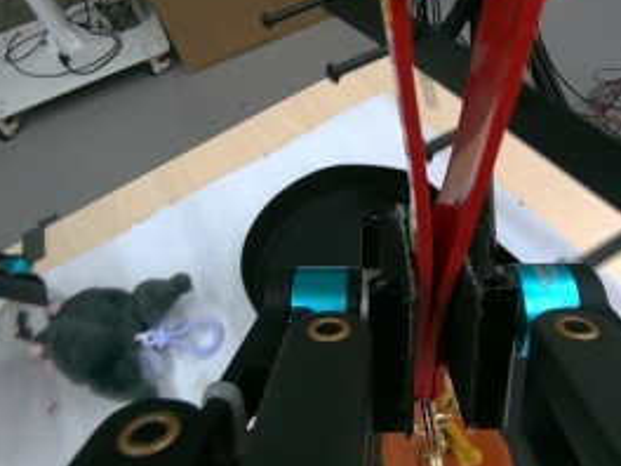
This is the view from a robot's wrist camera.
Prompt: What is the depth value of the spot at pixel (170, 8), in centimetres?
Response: 161 cm

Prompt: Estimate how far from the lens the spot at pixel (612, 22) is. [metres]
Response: 1.46 m

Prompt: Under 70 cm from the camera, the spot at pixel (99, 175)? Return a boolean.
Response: false

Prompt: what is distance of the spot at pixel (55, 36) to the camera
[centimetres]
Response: 187 cm

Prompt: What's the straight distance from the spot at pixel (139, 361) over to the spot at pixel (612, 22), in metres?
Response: 1.68 m

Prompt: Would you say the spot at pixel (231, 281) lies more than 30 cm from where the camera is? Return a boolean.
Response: true

